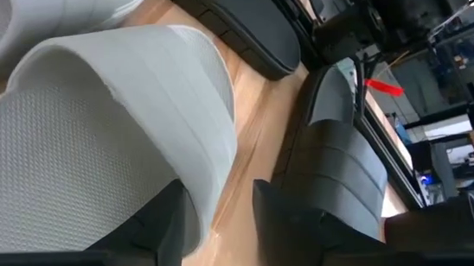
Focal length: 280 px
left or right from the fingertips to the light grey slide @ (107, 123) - Left
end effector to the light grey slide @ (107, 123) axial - 32 millimeters
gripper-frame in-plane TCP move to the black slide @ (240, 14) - 25 millimeters right and 74 millimeters up
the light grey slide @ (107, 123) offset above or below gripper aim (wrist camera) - 17 millimeters up
